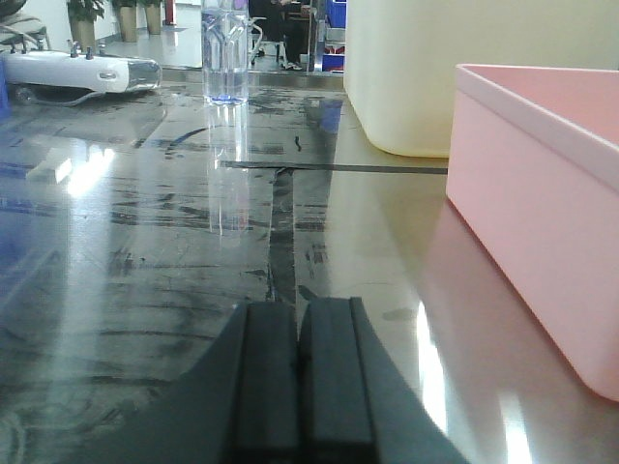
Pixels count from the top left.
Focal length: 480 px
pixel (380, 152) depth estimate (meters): 0.493
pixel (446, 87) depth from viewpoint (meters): 0.435
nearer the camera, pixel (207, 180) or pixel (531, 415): pixel (531, 415)
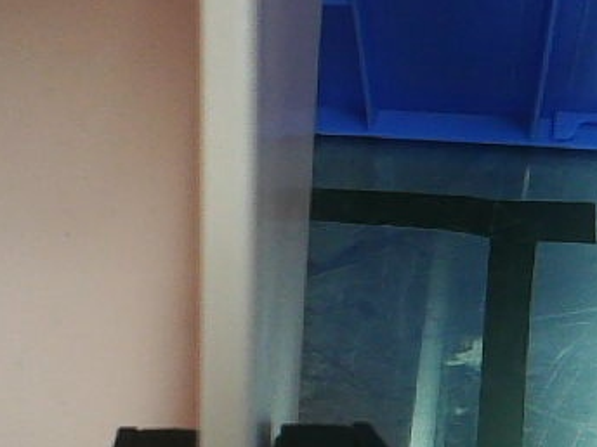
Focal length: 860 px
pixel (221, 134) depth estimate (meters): 0.087
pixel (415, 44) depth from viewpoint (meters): 0.341
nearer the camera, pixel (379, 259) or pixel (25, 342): pixel (25, 342)
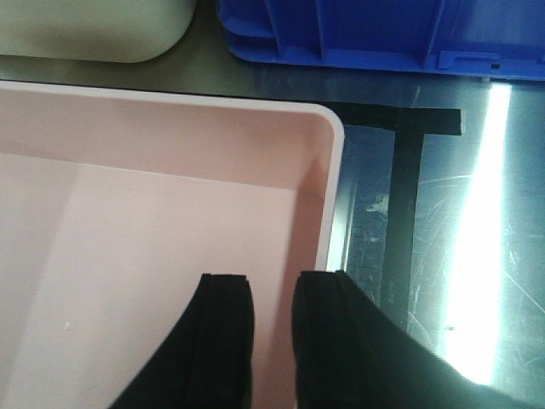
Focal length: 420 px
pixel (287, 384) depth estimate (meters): 0.241
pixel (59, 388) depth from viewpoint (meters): 0.264
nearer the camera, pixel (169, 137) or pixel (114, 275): pixel (169, 137)
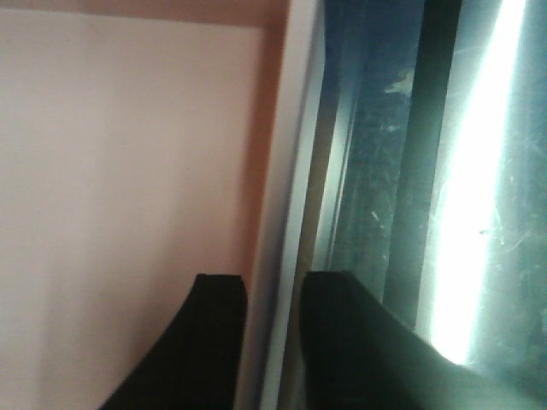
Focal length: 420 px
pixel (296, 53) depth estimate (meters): 0.111
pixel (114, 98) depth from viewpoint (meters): 0.174
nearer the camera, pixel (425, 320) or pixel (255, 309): pixel (255, 309)
